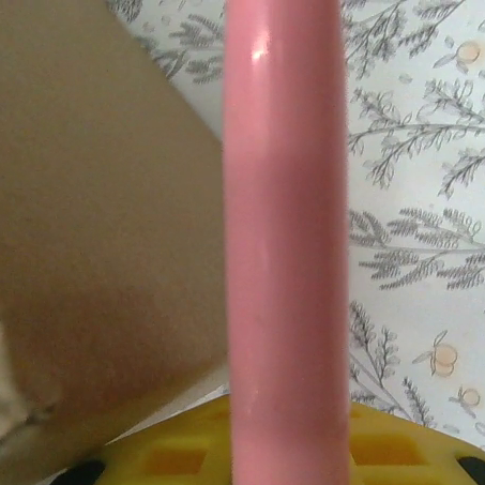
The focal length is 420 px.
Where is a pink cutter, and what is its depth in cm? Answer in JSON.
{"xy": [285, 70], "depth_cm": 4.6}
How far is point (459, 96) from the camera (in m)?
0.18
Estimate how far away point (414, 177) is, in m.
0.19
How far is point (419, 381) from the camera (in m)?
0.18
